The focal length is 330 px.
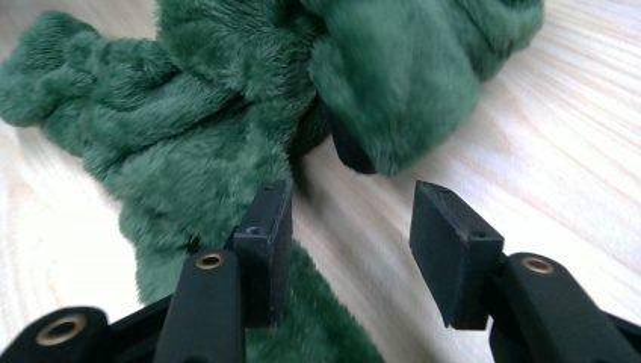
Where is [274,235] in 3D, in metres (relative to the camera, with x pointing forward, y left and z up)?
(0.070, 0.010, -0.011)

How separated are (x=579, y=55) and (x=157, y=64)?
185mm

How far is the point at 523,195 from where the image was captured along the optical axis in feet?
0.398

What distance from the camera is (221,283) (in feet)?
0.193

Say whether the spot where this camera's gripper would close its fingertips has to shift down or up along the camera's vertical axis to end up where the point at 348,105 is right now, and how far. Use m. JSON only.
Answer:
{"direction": "up", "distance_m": 0.033}

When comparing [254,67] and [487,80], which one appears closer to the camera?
[254,67]

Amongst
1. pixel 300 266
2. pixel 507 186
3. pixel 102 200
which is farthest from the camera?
pixel 102 200

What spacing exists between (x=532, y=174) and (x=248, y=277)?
4.46 inches

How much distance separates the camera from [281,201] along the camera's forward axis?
8.4 centimetres

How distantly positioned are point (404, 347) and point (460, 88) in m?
0.087

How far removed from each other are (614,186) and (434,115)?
0.241 feet

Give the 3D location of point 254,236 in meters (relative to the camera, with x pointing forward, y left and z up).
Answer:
(0.068, 0.013, -0.011)

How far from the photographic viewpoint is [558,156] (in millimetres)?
126

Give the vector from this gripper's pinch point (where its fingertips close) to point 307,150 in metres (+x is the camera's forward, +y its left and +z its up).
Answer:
(0.030, 0.014, 0.020)

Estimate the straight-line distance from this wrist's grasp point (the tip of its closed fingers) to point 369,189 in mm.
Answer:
21

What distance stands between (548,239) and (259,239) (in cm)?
10.3

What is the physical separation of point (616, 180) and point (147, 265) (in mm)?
167

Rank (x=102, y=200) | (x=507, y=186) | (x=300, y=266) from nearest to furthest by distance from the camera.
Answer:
(x=300, y=266) → (x=507, y=186) → (x=102, y=200)

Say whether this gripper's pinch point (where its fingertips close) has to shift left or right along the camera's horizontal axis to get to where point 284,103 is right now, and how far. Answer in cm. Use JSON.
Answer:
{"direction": "left", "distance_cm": 2.2}

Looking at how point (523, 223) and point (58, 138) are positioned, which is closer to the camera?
point (523, 223)

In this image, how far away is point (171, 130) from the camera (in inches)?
4.89

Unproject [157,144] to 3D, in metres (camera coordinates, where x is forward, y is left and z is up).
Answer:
(0.122, 0.061, 0.014)

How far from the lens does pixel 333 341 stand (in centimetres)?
10.2

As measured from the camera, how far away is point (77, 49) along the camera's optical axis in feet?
0.483

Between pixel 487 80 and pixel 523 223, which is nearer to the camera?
pixel 523 223

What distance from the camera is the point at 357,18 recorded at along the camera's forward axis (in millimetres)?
104

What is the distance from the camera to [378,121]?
0.110 m
